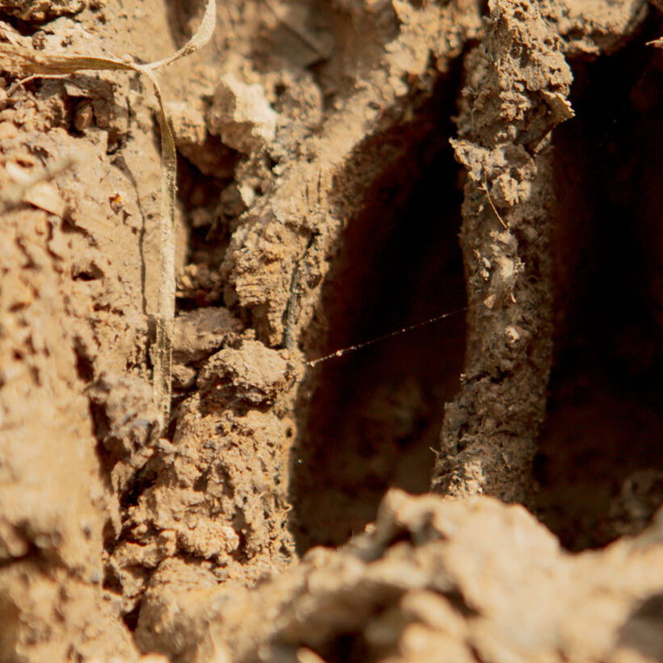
The distance from the dark crevice located at (632, 300) to the small stone located at (241, 115) is 48 millimetres.
